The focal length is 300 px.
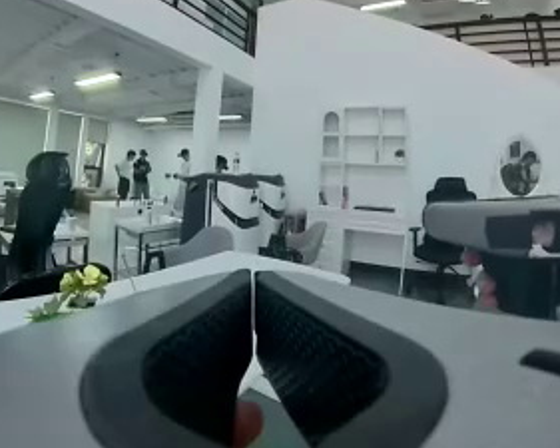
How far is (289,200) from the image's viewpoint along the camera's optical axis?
141.83 inches

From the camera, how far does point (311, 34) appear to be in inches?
129.04

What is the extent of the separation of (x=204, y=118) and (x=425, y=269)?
2.935m

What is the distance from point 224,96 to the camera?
5.251 m

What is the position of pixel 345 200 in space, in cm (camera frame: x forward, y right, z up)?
(334.6, 72.5, 24.7)

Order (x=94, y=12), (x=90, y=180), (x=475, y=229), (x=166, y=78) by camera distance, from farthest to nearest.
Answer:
(x=90, y=180) > (x=166, y=78) > (x=94, y=12) > (x=475, y=229)

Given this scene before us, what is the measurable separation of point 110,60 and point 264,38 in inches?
86.96

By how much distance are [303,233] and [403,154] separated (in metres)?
1.589

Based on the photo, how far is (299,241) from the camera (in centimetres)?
221.8

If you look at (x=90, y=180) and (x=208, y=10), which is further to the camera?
(x=90, y=180)

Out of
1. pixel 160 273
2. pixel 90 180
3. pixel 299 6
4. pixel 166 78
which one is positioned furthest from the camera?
pixel 90 180

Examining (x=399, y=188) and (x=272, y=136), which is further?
(x=272, y=136)

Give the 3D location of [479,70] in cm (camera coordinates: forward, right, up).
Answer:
(267.4, 220.9, 148.5)

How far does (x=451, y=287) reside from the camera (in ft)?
9.646

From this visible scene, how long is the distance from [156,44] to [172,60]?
1.102 meters

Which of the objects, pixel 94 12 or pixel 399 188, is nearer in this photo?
pixel 94 12

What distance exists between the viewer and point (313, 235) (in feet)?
6.993

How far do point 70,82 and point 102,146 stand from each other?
1.662 meters

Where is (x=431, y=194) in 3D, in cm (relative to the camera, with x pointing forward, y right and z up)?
(302.5, 156.9, 24.6)

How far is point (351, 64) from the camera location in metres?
3.134

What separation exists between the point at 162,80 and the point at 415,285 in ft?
14.215

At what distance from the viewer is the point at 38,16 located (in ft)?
6.407

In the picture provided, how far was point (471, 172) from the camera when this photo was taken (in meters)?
2.899
